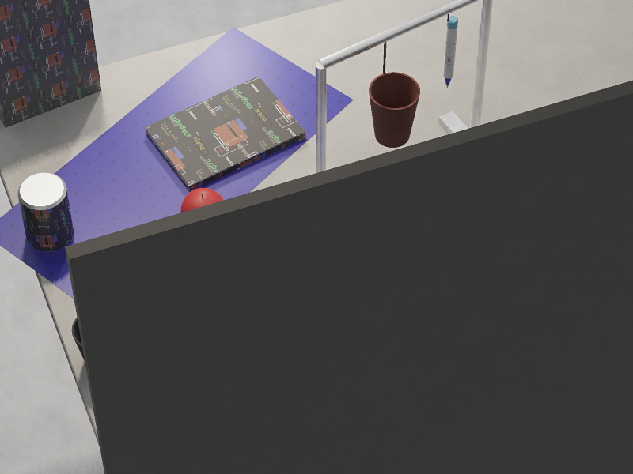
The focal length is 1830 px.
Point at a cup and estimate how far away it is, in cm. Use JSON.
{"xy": [393, 107], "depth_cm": 273.2}
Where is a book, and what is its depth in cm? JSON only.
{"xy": [225, 133], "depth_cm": 296.2}
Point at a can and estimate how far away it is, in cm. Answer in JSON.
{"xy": [46, 212], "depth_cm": 274.8}
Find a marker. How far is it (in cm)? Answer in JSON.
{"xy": [450, 49], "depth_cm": 271.9}
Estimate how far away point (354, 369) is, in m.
2.563
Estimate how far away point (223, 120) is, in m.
2.979
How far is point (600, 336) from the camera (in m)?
2.751
